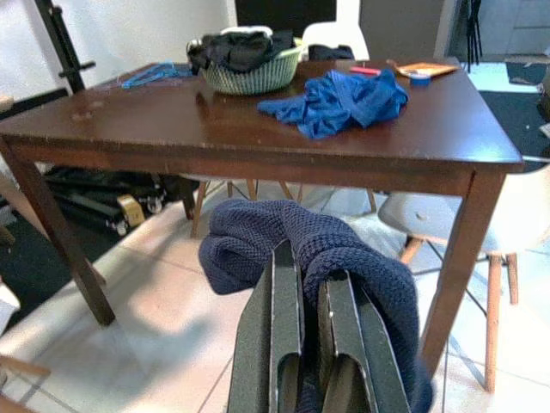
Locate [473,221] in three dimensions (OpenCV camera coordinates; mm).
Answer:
(283, 23, 500)

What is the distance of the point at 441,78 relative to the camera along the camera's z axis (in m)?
0.793

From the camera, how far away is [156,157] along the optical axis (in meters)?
0.627

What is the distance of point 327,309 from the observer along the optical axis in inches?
2.88

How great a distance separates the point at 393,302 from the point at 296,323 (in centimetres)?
2.7

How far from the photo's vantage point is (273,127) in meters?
0.611

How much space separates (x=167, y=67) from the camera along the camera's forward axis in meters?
1.106

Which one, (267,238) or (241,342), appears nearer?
(241,342)

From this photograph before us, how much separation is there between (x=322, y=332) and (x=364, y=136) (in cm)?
50.8

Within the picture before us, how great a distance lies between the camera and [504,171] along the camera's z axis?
0.453m

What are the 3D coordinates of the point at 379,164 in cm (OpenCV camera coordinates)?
(14.5, -5.7, 49.5)

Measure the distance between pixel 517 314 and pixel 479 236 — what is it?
2.382ft

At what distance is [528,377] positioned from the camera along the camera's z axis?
0.885 metres

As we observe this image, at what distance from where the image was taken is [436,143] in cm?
51.0

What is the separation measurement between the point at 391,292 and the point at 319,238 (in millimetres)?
22

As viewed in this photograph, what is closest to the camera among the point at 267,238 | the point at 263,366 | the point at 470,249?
the point at 263,366

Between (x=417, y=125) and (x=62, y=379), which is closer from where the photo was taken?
(x=417, y=125)
